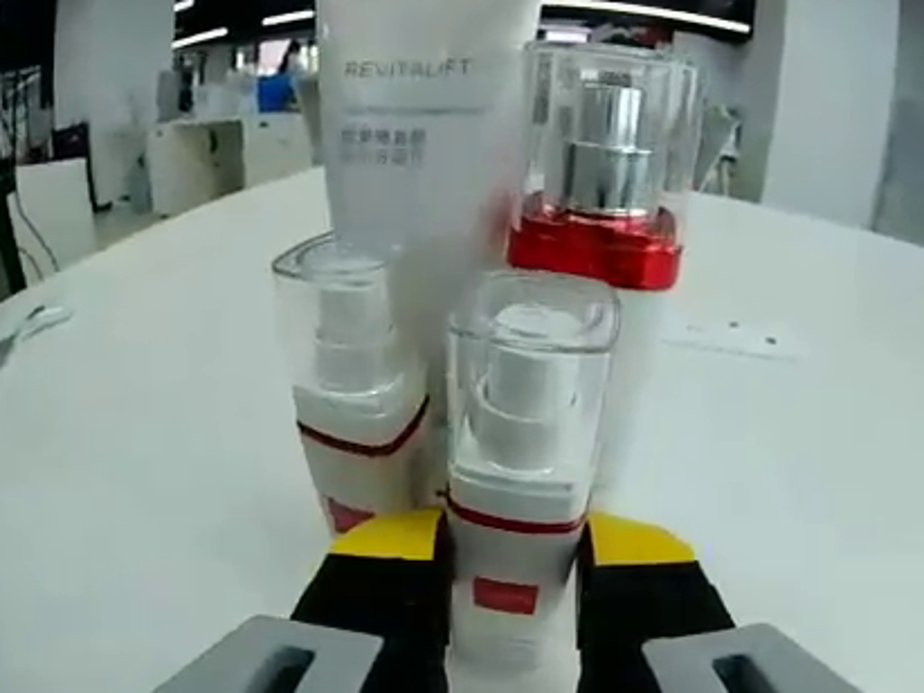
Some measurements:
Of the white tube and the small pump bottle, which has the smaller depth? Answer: the small pump bottle
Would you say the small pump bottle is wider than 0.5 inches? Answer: yes
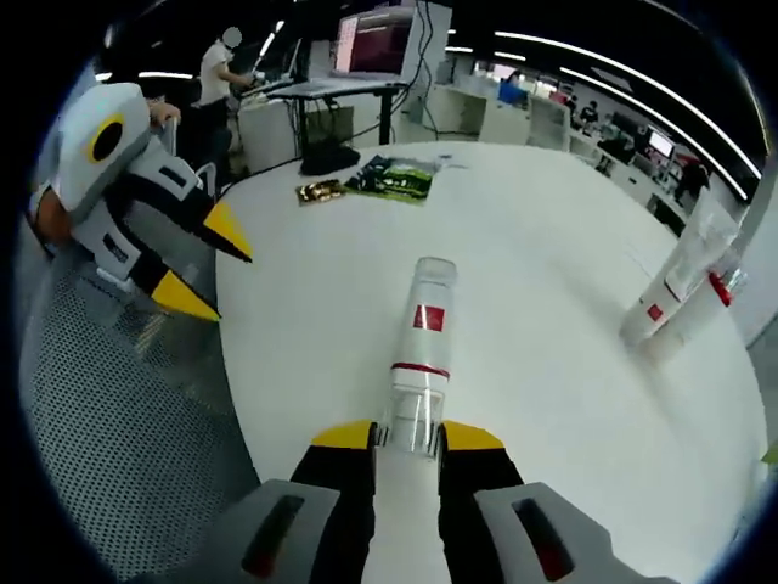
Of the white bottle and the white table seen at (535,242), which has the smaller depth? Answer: the white bottle
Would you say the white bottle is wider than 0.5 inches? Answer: yes
